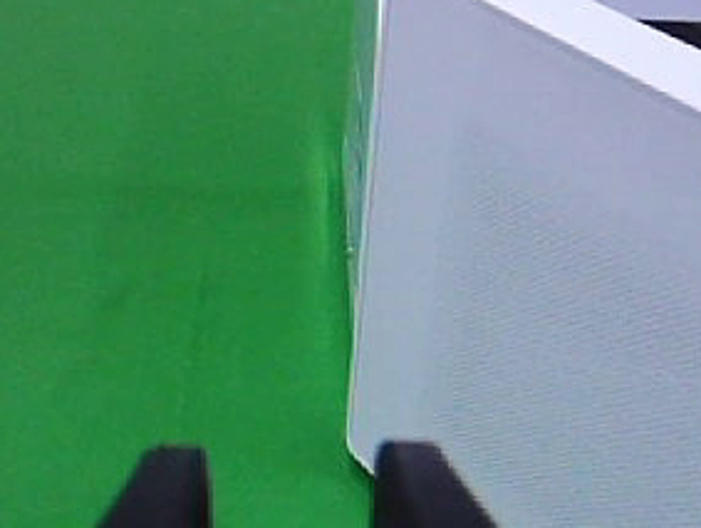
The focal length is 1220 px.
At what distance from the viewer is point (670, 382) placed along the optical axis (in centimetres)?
37.7

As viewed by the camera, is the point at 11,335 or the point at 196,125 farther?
the point at 196,125

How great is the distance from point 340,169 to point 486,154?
14.06 inches

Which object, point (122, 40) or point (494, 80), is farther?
point (122, 40)

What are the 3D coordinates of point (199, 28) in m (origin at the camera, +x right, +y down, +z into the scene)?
(-0.113, -0.176, 0.903)

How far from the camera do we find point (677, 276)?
1.175 feet

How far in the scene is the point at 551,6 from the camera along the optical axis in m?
0.375

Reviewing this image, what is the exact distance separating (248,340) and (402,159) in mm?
209

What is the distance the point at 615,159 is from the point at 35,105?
534 millimetres

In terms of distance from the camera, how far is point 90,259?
675mm

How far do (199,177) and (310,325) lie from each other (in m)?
0.153

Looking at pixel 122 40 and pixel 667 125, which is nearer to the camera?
pixel 667 125

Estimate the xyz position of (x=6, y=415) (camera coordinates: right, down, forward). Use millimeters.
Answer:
(-164, 72, 577)

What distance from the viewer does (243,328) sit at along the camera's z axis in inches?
25.11

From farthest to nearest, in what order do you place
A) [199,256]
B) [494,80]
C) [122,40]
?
[122,40] → [199,256] → [494,80]

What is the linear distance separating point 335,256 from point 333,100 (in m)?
0.177

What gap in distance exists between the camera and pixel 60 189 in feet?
2.388

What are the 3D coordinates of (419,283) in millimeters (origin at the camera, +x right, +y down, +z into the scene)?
(26, 7, 468)

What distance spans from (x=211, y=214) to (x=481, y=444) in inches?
11.56

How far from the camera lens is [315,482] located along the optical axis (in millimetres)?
557

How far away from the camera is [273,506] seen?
544 millimetres

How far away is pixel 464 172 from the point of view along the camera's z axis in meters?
0.422

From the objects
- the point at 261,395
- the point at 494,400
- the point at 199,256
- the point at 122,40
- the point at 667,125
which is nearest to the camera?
the point at 667,125
